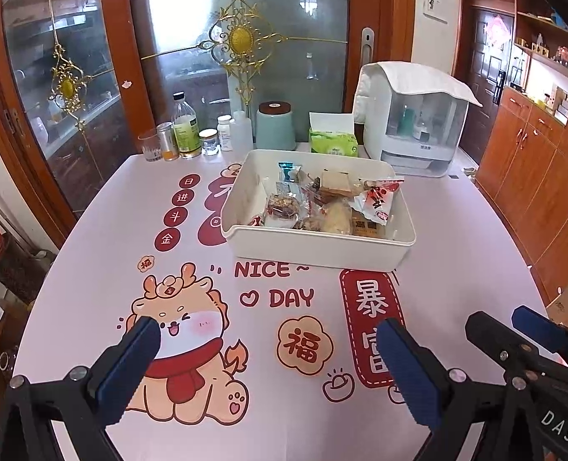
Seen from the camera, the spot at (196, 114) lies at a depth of 69.6cm.
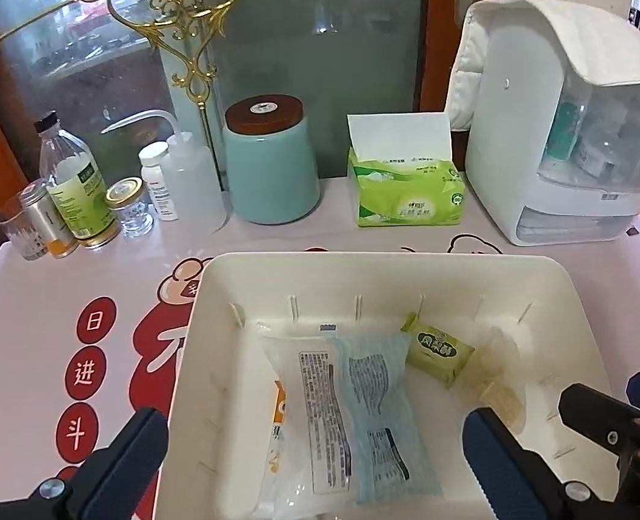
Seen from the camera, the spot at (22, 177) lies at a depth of 42.2cm.
